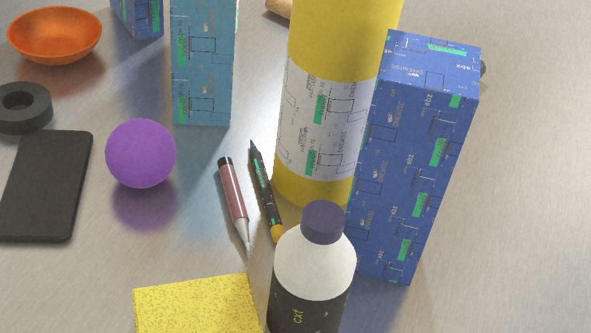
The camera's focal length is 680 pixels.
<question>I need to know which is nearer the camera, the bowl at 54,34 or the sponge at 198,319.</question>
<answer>The sponge</answer>
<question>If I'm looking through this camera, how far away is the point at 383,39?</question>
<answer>53.7cm</answer>
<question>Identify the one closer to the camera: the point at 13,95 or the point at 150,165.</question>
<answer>The point at 150,165</answer>
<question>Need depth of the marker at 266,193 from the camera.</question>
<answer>65.1cm</answer>
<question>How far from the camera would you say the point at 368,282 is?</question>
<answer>60.5cm</answer>
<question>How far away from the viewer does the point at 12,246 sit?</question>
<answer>59.0cm</answer>
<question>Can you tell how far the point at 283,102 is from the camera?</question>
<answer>60.7cm</answer>
